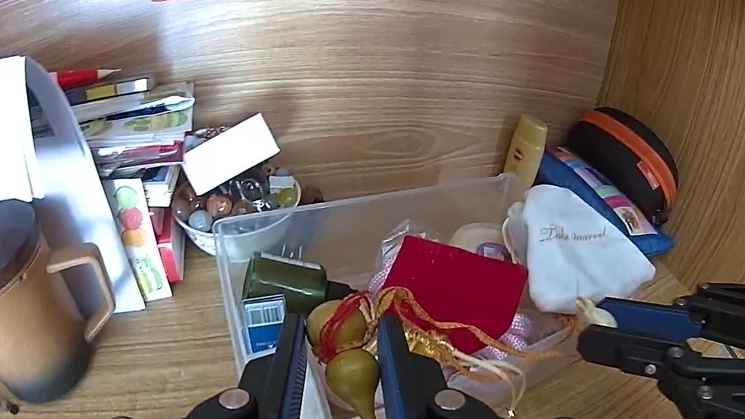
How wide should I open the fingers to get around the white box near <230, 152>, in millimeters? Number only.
35

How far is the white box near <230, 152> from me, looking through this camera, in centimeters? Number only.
27.1

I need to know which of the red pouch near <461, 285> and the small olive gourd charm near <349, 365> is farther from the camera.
red pouch

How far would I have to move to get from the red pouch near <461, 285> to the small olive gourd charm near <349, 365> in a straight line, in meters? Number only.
0.119

